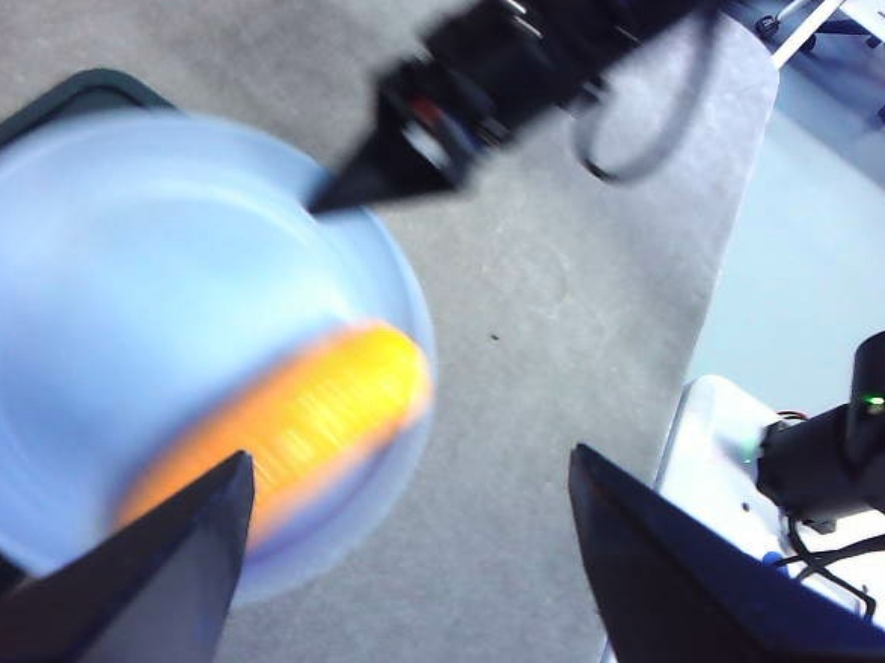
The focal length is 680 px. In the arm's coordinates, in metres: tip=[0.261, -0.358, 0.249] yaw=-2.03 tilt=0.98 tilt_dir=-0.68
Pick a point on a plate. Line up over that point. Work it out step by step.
Plate: pixel (133, 262)
Going straight down, the gripper lands at: (260, 642)
Gap right in the picture ≈ -0.081 m
Gap up in the picture ≈ 0.142 m
Picture right, in the arm's axes = (cos(yaw), sin(yaw)) = (cos(-2.03), sin(-2.03)) = (-0.443, -0.896)
Picture up, in the arm's axes = (-sin(yaw), cos(yaw)) = (0.896, -0.443)
Move = gap right · picture right + gap up · picture up = -0.081 · (-0.443, -0.896) + 0.142 · (0.896, -0.443) = (0.163, 0.010) m
New position = tip + move = (0.261, -0.358) + (0.163, 0.010) = (0.424, -0.348) m
Distance to move = √(0.163² + 0.010²) = 0.163 m
Lined up already (within 0.02 m)? 0.163 ≥ 0.02, so no
